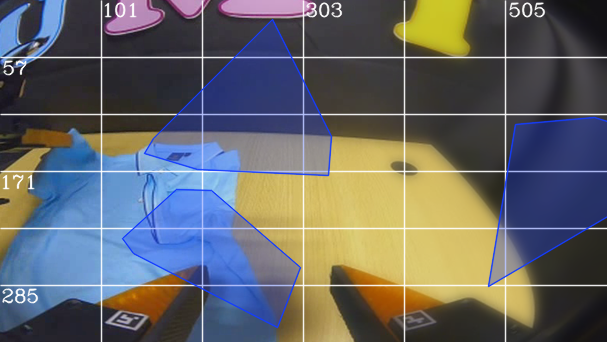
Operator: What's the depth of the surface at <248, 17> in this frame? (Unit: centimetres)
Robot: 31.1 cm
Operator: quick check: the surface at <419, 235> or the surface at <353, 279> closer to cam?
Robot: The surface at <353, 279>
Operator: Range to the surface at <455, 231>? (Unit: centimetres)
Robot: 31.3 cm
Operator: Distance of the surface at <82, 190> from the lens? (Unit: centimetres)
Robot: 29.3 cm
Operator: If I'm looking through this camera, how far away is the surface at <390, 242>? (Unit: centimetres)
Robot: 29.2 cm
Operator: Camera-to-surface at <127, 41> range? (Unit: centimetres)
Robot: 28.7 cm
